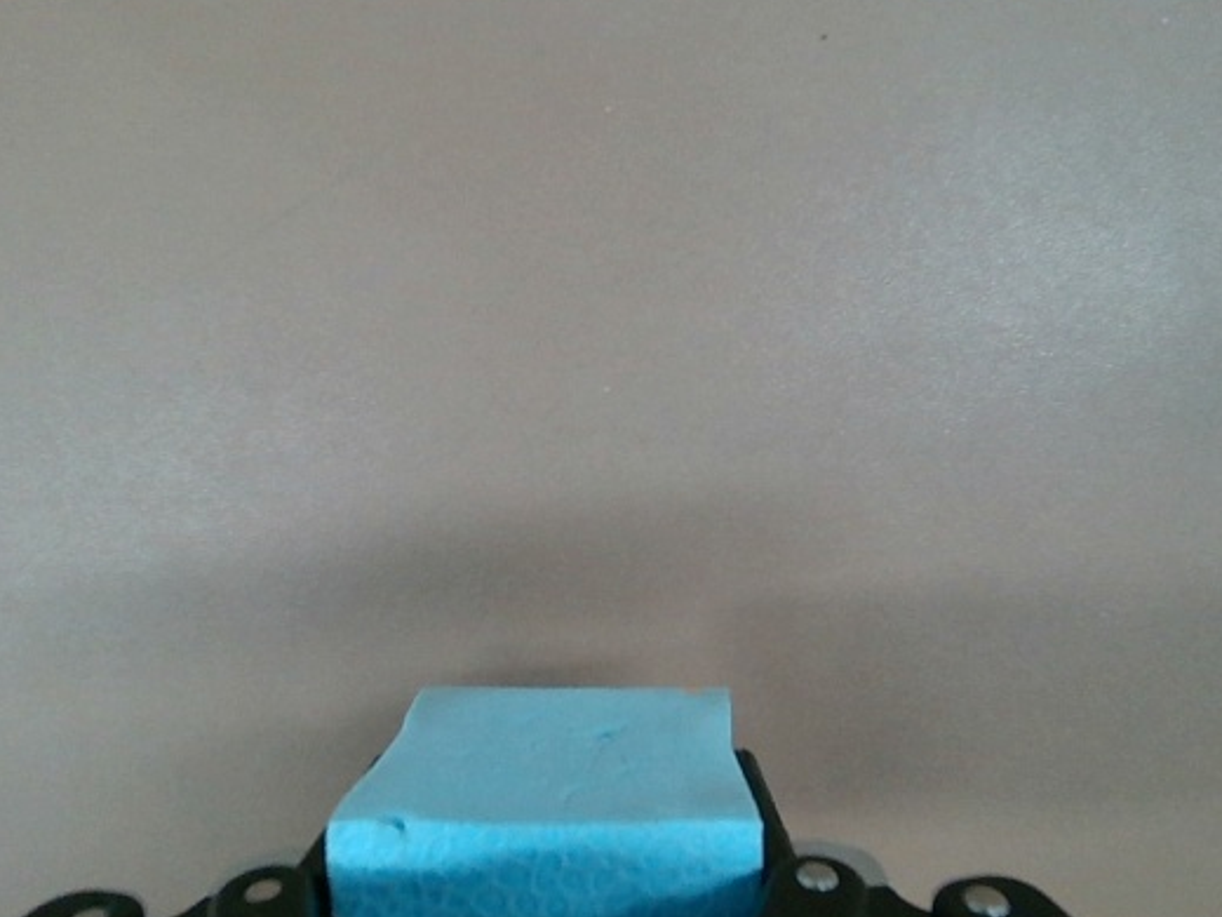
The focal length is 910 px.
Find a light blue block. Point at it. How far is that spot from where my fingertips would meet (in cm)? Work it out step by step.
Where the fingertips would meet: at (566, 788), depth ≈ 16.4 cm
Light blue block: at (544, 852), depth ≈ 11.9 cm
Forward = object depth - fingertip depth = 11.9 - 16.4 = -4.5 cm
Right of the fingertips ≈ 0.0 cm
Down from the fingertips ≈ -0.8 cm
Distance = √(forward² + right² + down²) = √((-4.5)² + 0.0² + (-0.8)²) = 4.6 cm
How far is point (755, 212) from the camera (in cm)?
24.6
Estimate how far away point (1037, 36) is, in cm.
23.5
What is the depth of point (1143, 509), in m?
0.237
